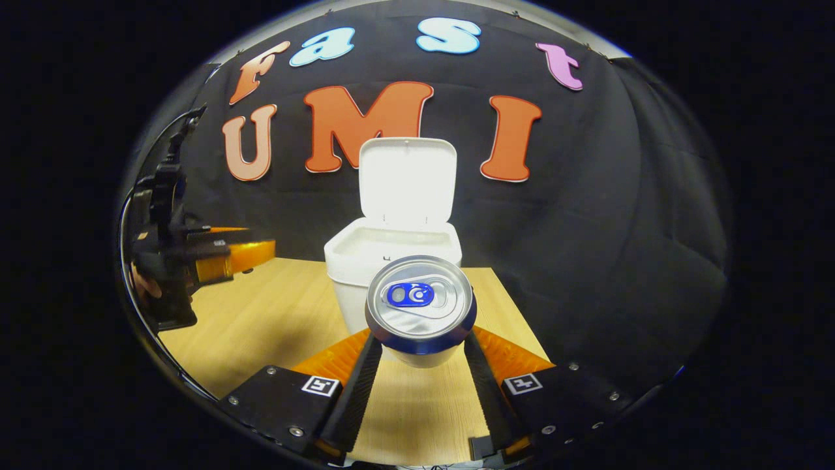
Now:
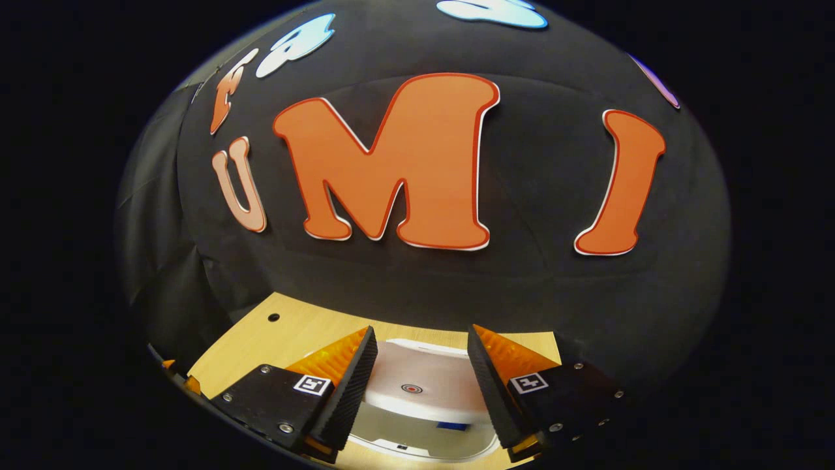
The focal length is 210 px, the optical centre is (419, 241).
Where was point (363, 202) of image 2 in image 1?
[353, 143]
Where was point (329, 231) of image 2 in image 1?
[324, 165]
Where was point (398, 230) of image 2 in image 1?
hidden
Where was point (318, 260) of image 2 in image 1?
[306, 194]
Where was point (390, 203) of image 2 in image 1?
hidden
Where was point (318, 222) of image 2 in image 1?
[318, 159]
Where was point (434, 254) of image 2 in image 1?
hidden
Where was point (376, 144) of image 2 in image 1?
[368, 113]
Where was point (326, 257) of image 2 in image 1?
[313, 190]
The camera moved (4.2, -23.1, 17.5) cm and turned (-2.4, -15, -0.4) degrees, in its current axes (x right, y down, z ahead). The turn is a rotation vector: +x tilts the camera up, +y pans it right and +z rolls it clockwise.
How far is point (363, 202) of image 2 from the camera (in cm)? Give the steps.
Match in image 1: (353, 143)
Lens distortion: too large to triangulate
Depth by eye ≈ 29.8 cm
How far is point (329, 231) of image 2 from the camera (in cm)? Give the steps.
Match in image 1: (324, 165)
Lens distortion: too large to triangulate
Depth by eye ≈ 35.9 cm
